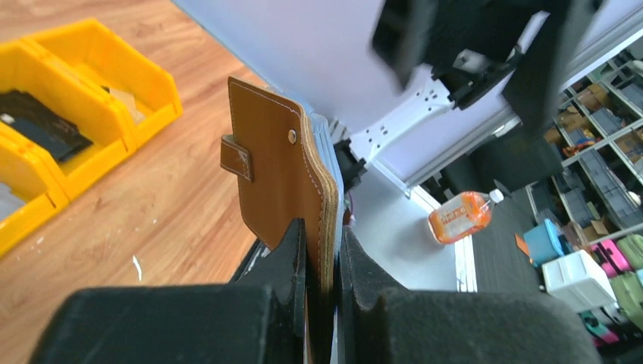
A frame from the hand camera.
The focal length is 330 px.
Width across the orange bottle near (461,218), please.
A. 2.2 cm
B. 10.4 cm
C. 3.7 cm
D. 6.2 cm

B. 10.4 cm

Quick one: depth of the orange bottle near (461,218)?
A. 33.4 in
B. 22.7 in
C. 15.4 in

A. 33.4 in

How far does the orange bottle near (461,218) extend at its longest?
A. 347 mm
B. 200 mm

B. 200 mm

